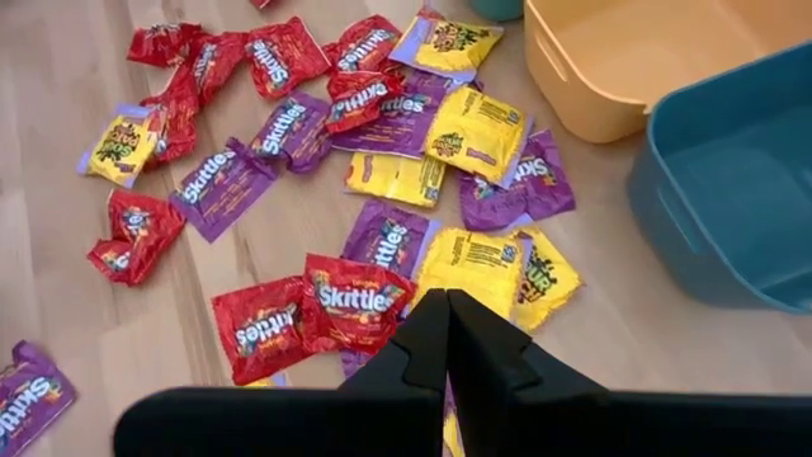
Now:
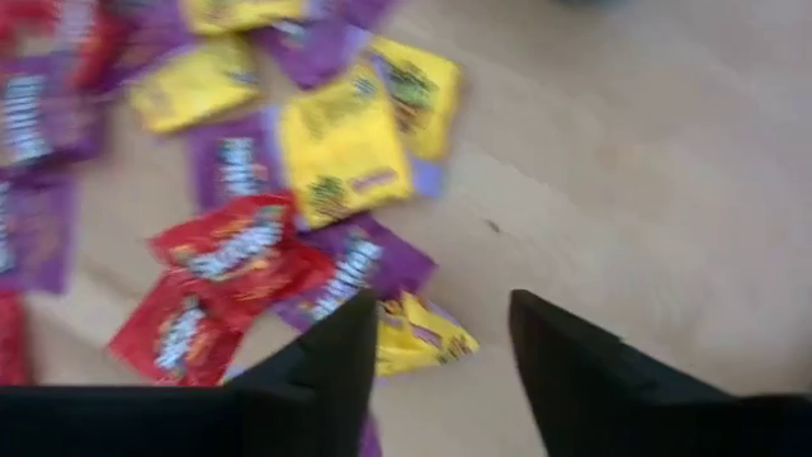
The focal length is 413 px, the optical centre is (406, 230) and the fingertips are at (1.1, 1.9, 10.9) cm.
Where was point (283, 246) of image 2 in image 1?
[384, 317]
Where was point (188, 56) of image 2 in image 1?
[404, 157]
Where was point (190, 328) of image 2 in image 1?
[277, 326]
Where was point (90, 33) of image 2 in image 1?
[359, 109]
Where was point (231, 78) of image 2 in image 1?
[423, 187]
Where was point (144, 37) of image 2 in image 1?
[386, 129]
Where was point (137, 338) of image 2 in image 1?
[236, 307]
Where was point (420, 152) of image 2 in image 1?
[520, 320]
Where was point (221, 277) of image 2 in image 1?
[330, 309]
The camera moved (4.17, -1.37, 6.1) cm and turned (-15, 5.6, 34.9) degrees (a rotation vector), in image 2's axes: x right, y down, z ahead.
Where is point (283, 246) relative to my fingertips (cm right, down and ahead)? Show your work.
Match in image 1: (384, 317)
Lens distortion: small
Without the rotation = (384, 317) rotated by (15, -5.6, -34.9) degrees = (368, 223)
Disparity in x = 368 - 283 = 85 px
Pixels from centre = 368 - 406 = -38 px
Depth = (focal length * move right - pixels from centre * move ahead) / disparity = (413 * 4.17 - (-38) * 6.1) / 85 = (1722.21 - (-231.8)) / 85 = 1954.01 / 85 = 23.0 cm
Right of the camera = (x - centre x) * depth / focal length = (283 - 406) * 23.0 / 413 = -6.8 cm
Down from the camera = (y - centre y) * depth / focal length = (246 - 230) * 23.0 / 413 = 0.9 cm
From the fingertips = (right, down, depth) - fingertips = (-6.8, 0.9, 23.0) - (1.1, 1.9, 10.9) = (-7.9, -1.0, 12.1) cm
Between the fingers? no
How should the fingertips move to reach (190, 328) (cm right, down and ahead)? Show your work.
Match in image 1: (277, 326)
Lens distortion: small
Without the rotation = (277, 326) rotated by (15, -5.6, -34.9) degrees = (287, 290)
Disparity in x = 287 - 190 = 97 px
Pixels from centre = 287 - 406 = -119 px
Depth = (focal length * move right - pixels from centre * move ahead) / disparity = (413 * 4.17 - (-119) * 6.1) / 97 = (1722.21 - (-725.9)) / 97 = 2448.11 / 97 = 25.2 cm
Right of the camera = (x - centre x) * depth / focal length = (190 - 406) * 25.2 / 413 = -13.2 cm
Down from the camera = (y - centre y) * depth / focal length = (328 - 230) * 25.2 / 413 = 6.0 cm
From the fingertips = (right, down, depth) - fingertips = (-13.2, 6.0, 25.2) - (1.1, 1.9, 10.9) = (-14.3, 4.1, 14.3) cm
Between the fingers? no
